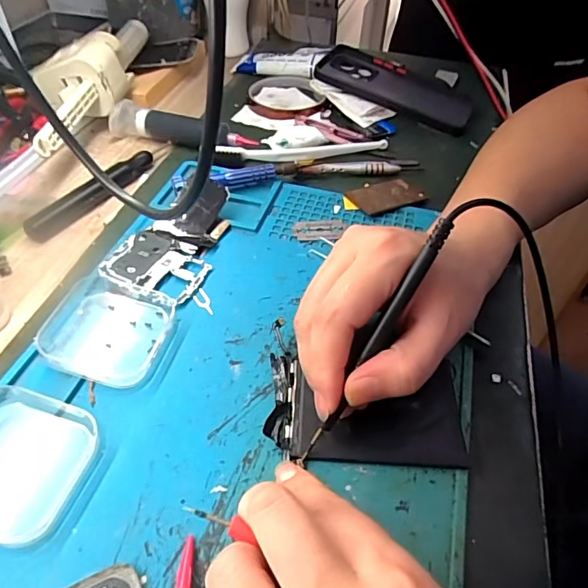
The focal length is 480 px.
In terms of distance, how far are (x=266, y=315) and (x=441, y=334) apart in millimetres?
116

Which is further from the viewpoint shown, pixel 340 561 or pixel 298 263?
pixel 298 263

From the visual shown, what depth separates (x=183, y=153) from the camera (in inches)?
16.84

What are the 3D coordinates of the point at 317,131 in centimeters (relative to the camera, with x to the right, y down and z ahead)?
(2.2, -15.2, 44.5)

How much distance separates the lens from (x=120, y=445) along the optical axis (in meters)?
0.240

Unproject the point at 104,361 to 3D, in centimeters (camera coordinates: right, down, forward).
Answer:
(-10.7, 3.8, 27.0)

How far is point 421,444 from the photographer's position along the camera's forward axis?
24.3 cm

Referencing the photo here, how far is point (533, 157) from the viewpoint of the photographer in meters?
0.323

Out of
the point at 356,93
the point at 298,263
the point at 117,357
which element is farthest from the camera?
the point at 356,93

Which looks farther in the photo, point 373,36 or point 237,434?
point 373,36

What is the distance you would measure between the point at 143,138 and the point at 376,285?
32.3cm

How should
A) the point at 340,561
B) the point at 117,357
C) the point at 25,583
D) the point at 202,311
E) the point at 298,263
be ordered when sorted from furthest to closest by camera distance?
the point at 298,263, the point at 202,311, the point at 117,357, the point at 25,583, the point at 340,561

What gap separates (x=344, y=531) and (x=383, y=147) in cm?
34.9

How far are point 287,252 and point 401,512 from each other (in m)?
0.187

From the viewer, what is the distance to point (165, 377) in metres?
0.269

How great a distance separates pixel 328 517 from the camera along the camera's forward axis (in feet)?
0.602

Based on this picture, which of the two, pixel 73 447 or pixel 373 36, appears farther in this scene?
pixel 373 36

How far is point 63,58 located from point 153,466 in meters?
0.365

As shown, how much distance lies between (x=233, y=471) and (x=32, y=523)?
9.1 centimetres

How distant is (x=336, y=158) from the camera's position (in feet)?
1.409

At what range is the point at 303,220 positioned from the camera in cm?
36.7

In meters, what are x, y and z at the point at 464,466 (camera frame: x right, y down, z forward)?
(0.084, 0.085, 0.236)

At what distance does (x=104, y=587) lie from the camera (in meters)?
0.194
